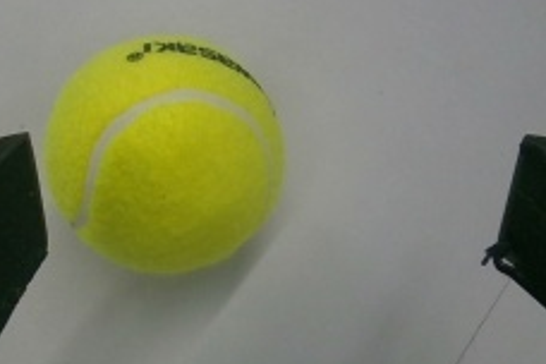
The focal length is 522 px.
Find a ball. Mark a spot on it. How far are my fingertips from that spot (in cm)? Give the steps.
Where the fingertips would meet: at (262, 181), depth: about 10.8 cm
Ball: at (166, 154), depth: about 12.0 cm
Forward = object depth - fingertip depth = 12.0 - 10.8 = 1.2 cm
Right of the fingertips: about -2.2 cm
Down from the fingertips: about -0.7 cm
Distance = sqrt(forward^2 + right^2 + down^2) = sqrt(1.2^2 + (-2.2)^2 + (-0.7)^2) = 2.6 cm
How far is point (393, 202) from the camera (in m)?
0.196
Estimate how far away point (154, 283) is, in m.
0.172
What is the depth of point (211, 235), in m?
0.131
